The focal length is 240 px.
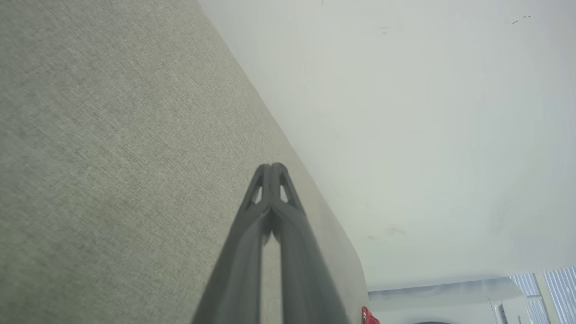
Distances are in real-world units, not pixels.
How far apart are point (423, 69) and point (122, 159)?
614 millimetres

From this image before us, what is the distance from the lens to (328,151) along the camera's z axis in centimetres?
72.3

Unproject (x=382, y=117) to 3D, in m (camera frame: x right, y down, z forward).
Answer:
(0.247, -0.117, 0.638)

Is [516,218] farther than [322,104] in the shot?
Yes

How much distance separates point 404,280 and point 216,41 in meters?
1.29

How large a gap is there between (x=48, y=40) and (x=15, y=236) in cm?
12.0

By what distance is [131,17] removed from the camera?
208mm

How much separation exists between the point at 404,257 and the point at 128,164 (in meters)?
1.14

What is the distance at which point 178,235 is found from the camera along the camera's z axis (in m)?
0.19

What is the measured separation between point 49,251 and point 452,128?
0.78 m

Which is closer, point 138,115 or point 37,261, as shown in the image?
point 37,261

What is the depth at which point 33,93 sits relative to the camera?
0.13 m

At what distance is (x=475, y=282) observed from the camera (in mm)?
1100

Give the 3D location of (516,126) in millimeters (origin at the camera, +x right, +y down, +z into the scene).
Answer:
(595, -93, 619)

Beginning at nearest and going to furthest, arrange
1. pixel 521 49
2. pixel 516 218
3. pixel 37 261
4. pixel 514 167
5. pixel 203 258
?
pixel 37 261 < pixel 203 258 < pixel 521 49 < pixel 514 167 < pixel 516 218

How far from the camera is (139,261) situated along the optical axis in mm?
158

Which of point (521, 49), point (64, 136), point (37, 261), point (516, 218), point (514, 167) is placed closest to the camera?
point (37, 261)

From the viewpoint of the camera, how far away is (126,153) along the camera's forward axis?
16.8cm

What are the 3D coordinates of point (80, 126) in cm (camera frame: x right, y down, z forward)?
(-13.1, -2.2, 14.6)

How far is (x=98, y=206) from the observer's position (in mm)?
143

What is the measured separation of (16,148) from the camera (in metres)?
0.12

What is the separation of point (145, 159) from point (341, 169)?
0.65m

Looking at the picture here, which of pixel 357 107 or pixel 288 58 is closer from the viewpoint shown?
pixel 288 58
